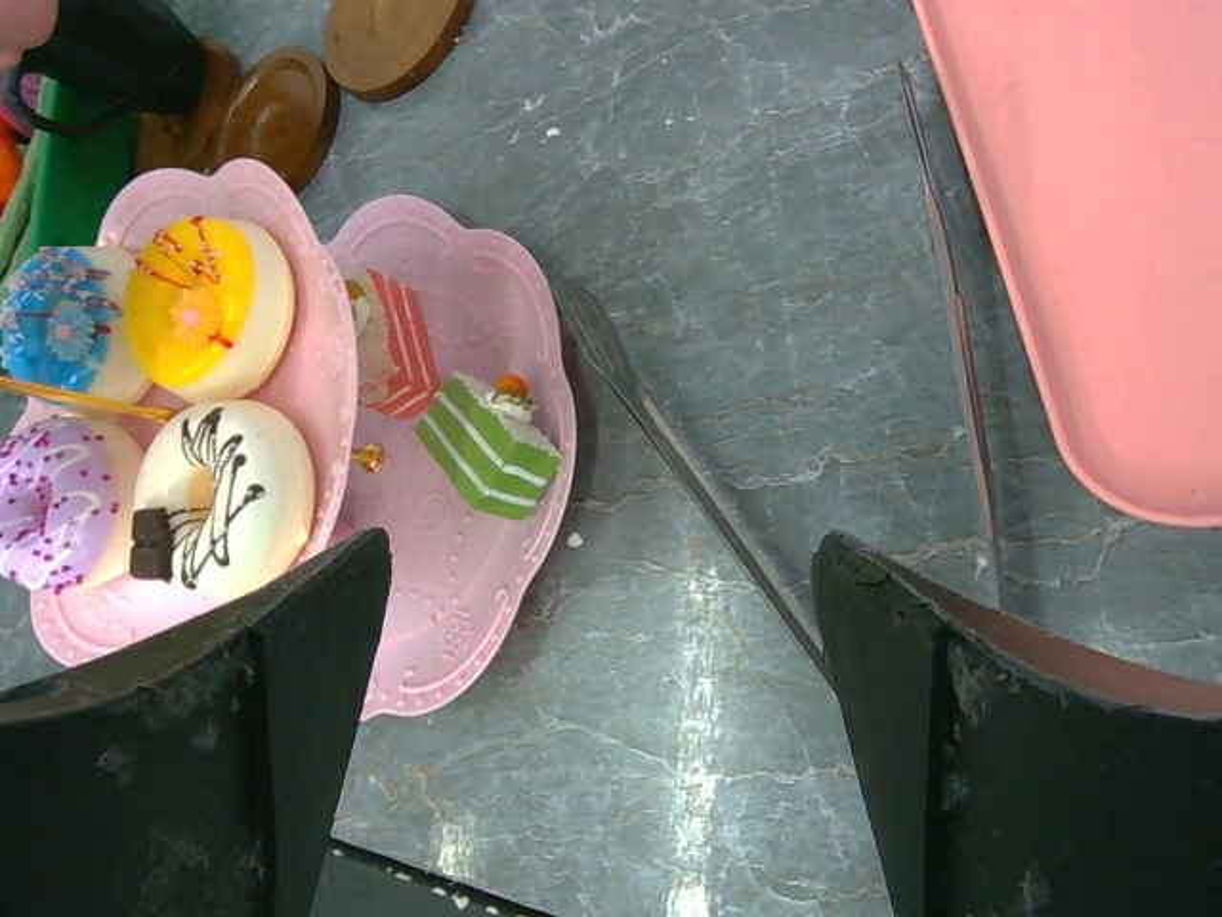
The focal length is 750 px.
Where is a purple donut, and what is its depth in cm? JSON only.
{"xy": [48, 516], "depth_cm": 27.1}
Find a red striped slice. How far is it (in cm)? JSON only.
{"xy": [392, 344], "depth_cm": 34.7}
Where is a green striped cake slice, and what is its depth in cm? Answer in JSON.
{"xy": [487, 444], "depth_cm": 30.1}
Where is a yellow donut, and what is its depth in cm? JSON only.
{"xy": [210, 306], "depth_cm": 24.8}
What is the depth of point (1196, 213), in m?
0.236
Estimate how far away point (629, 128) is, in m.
0.350
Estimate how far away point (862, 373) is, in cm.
27.9
